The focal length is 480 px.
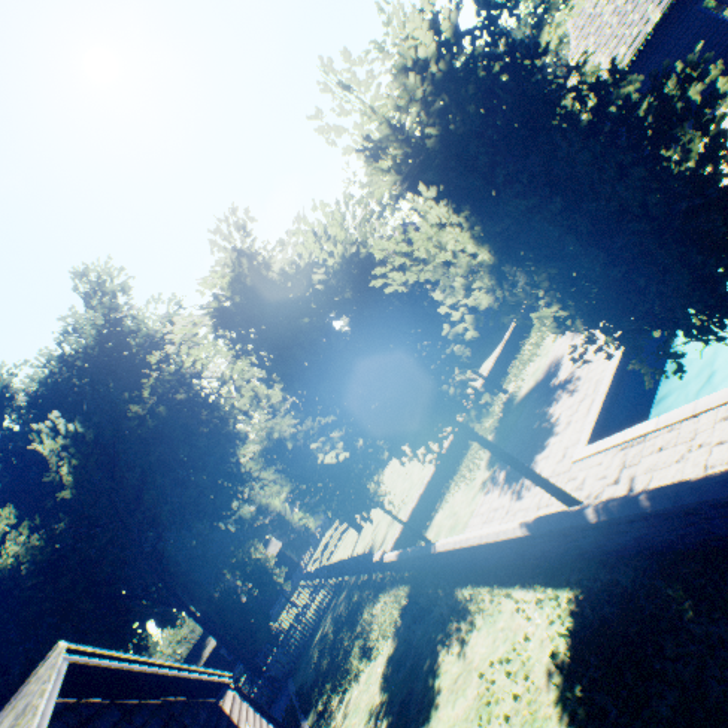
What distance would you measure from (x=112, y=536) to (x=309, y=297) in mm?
24750

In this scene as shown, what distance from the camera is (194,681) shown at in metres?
9.81

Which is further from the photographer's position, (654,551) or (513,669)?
(513,669)

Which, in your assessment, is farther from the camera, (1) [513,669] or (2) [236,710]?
(2) [236,710]

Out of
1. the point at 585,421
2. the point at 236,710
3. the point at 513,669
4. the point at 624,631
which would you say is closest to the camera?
the point at 624,631

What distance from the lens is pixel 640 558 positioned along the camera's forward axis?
724cm

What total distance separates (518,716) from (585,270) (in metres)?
6.91

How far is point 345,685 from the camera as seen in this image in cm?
1653

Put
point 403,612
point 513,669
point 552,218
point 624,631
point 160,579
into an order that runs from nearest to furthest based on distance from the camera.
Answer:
1. point 552,218
2. point 624,631
3. point 513,669
4. point 403,612
5. point 160,579

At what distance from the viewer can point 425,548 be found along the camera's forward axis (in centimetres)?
1423

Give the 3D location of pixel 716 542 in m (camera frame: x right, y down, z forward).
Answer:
(4.01, 2.00, 6.04)

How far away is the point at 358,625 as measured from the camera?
65.6ft

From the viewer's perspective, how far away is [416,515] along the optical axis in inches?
784

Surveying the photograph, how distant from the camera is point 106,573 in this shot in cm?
3137

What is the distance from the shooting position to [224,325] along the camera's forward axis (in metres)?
9.68

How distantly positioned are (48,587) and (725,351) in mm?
29711

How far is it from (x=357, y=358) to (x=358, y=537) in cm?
3026

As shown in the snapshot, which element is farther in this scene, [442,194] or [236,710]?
[236,710]

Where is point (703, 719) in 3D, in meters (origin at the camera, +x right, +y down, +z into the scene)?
(3.18, 3.32, 5.13)

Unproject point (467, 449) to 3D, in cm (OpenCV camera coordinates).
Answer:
(426, 347, 2090)

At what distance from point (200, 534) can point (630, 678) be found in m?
77.1

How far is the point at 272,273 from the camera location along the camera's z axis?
9.86 m

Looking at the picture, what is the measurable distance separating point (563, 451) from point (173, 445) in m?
28.2
